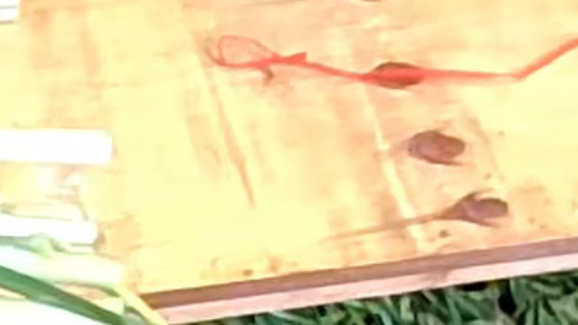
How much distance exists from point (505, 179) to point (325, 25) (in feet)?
0.425

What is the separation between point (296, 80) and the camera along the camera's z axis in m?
0.553

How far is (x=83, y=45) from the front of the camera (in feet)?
1.824

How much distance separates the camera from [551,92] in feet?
1.870

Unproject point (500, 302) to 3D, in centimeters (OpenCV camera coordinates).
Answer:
(21.2, 14.1, 114.5)

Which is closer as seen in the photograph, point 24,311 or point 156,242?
point 24,311

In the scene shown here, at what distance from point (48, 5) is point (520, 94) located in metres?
0.248

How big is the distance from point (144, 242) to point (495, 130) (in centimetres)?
18.4

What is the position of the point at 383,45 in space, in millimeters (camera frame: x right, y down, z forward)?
(49, -61, 582)

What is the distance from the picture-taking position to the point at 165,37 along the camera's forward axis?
0.566m

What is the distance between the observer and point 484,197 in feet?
1.688

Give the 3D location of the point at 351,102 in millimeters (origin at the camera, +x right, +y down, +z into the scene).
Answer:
(30, -29, 547)

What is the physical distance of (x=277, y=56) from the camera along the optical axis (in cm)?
55.6

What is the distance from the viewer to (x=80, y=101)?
1.734 ft

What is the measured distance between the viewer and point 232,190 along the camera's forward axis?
19.70 inches

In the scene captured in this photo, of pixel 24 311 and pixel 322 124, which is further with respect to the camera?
pixel 322 124

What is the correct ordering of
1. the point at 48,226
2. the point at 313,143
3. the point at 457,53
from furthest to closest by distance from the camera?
the point at 457,53
the point at 313,143
the point at 48,226

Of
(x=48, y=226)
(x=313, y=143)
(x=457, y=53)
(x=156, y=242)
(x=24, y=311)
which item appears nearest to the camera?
(x=24, y=311)

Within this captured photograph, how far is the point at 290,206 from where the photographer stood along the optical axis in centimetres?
49.8

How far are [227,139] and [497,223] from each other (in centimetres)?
12.8

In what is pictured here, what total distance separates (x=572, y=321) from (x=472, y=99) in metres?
0.663

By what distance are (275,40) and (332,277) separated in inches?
5.75

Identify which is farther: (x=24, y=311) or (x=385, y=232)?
(x=385, y=232)
